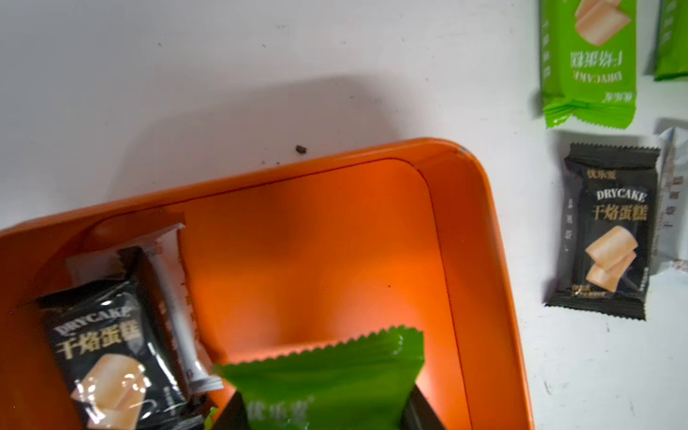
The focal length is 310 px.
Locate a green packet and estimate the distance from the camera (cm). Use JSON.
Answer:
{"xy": [321, 376], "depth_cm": 7.2}

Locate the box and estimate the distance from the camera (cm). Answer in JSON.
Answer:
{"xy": [500, 280], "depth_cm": 11.8}

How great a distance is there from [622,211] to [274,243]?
7.15 inches

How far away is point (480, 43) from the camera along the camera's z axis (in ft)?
0.570

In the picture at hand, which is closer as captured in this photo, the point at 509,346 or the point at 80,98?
the point at 509,346

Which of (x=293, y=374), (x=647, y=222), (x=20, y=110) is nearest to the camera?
(x=293, y=374)

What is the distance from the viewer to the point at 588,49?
0.167 meters

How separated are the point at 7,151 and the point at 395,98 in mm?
198

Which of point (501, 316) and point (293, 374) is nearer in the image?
point (293, 374)

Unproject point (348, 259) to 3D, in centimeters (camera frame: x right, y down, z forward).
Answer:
(0.2, 2.2, 16.5)

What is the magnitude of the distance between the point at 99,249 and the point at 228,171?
0.241 feet

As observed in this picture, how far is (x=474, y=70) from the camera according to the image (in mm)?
173

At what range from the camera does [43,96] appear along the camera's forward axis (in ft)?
0.482

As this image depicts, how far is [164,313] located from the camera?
5.28 inches

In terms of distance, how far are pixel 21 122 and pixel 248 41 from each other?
0.390 feet

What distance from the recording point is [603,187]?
168 millimetres

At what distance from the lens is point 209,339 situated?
6.22 inches

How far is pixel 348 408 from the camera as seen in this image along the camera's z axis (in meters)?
0.072

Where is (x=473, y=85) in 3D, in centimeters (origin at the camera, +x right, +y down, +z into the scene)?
(6.9, -6.6, 17.3)
